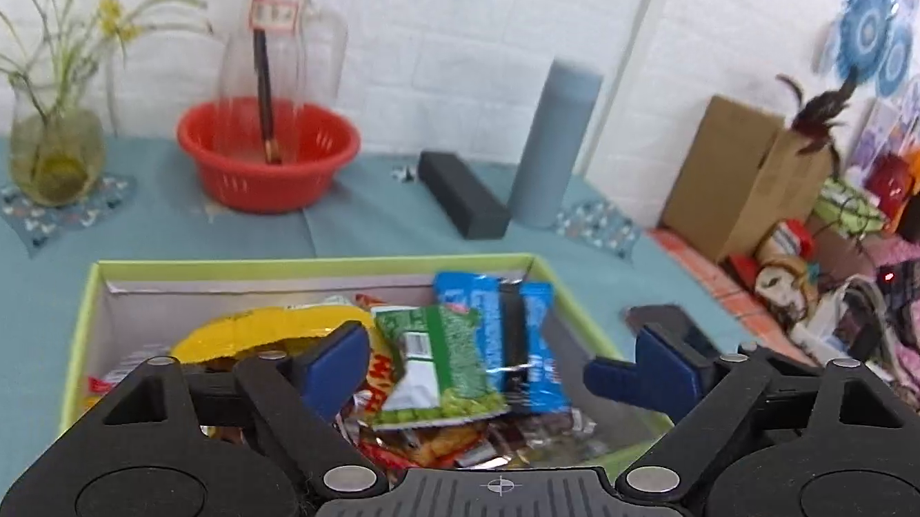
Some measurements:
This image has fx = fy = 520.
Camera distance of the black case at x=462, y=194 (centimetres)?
53.7 centimetres

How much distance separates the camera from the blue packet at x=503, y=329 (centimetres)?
25.8 centimetres

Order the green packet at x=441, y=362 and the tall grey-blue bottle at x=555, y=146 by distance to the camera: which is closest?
The green packet

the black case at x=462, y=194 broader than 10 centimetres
No

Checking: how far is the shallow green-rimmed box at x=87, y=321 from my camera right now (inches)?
7.0 inches

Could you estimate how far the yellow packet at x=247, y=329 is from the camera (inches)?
8.0 inches

